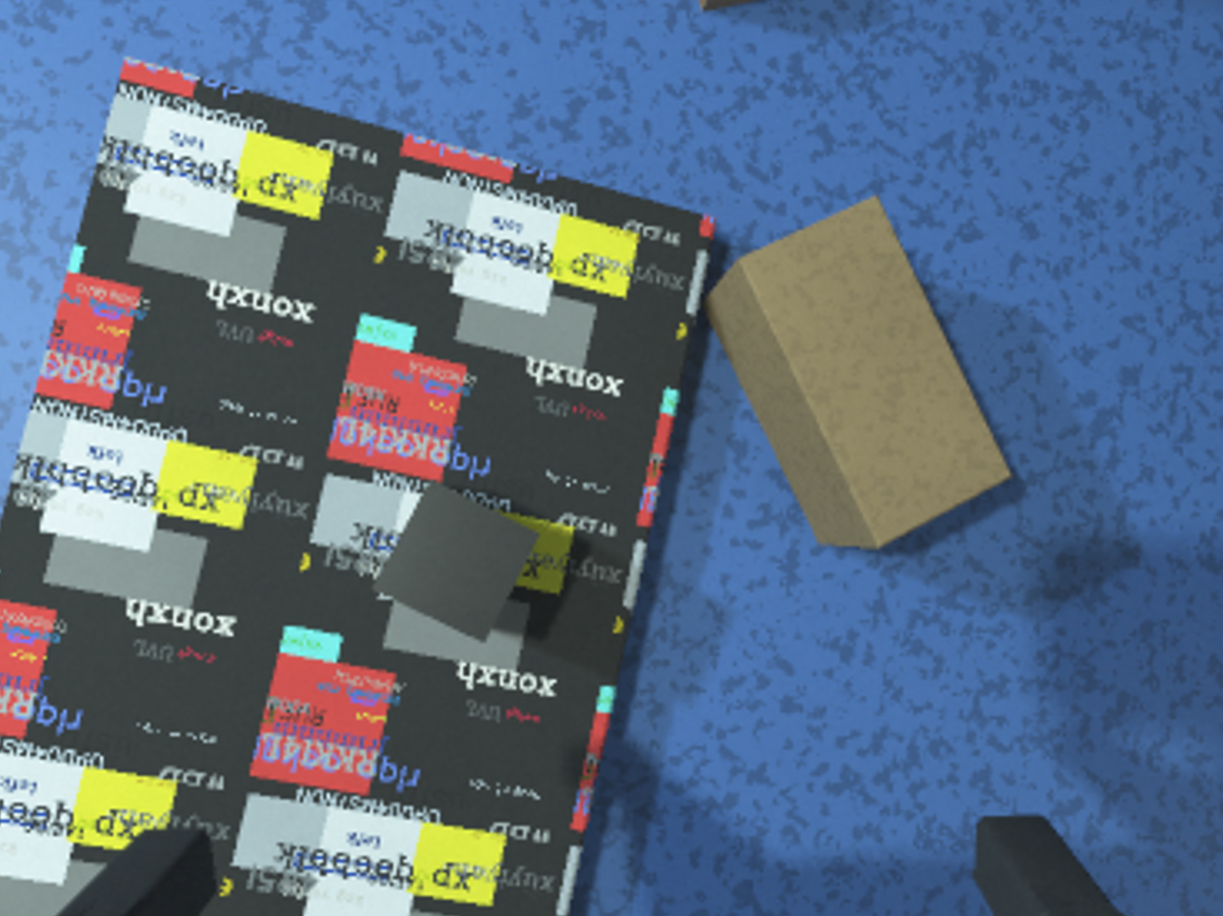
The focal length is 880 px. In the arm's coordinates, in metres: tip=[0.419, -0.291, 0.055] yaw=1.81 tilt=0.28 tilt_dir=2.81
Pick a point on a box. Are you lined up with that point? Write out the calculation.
Box: pixel (854, 381)
Where the gripper would land: (557, 683)
Offset right in the picture ≈ 0.079 m
Offset up in the picture ≈ 0.082 m
Picture right, in the arm's axes = (cos(yaw), sin(yaw)) = (cos(1.81), sin(1.81)) = (-0.237, 0.972)
Picture up, in the arm's axes = (-sin(yaw), cos(yaw)) = (-0.972, -0.237)
Move = offset right · picture right + offset up · picture up = 0.079 · (-0.237, 0.972) + 0.082 · (-0.972, -0.237) = (-0.098, 0.057) m
New position = tip + move = (0.419, -0.291) + (-0.098, 0.057) = (0.321, -0.234) m
Distance to move = √((-0.098)² + 0.057²) = 0.113 m
Lined up (within 0.02 m)? 0.113 ≥ 0.02, so no
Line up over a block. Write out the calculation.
Block: pixel (458, 561)
Where the gripper would land: (557, 683)
Offset right in the picture ≈ -0.025 m
Offset up in the picture ≈ 0.037 m
Picture right, in the arm's axes = (cos(yaw), sin(yaw)) = (cos(1.81), sin(1.81)) = (-0.237, 0.972)
Picture up, in the arm's axes = (-sin(yaw), cos(yaw)) = (-0.972, -0.237)
Move = offset right · picture right + offset up · picture up = -0.025 · (-0.237, 0.972) + 0.037 · (-0.972, -0.237) = (-0.030, -0.033) m
New position = tip + move = (0.419, -0.291) + (-0.030, -0.033) = (0.389, -0.324) m
Distance to move = √((-0.030)² + (-0.033)²) = 0.045 m
Lined up to begin with (within 0.02 m)? 0.045 ≥ 0.02, so no
